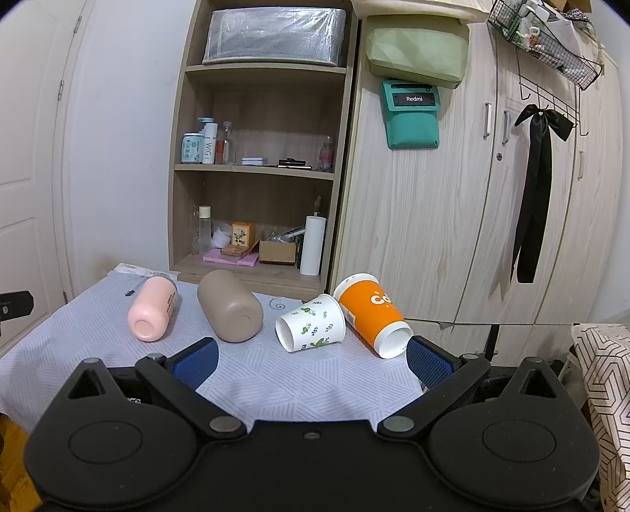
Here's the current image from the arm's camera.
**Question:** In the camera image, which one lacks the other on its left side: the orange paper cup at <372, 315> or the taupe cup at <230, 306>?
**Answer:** the taupe cup

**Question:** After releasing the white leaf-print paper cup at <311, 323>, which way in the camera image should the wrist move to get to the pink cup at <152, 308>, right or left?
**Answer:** left

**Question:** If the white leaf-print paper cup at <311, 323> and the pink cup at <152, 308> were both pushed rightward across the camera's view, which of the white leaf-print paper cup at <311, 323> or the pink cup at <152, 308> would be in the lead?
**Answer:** the white leaf-print paper cup

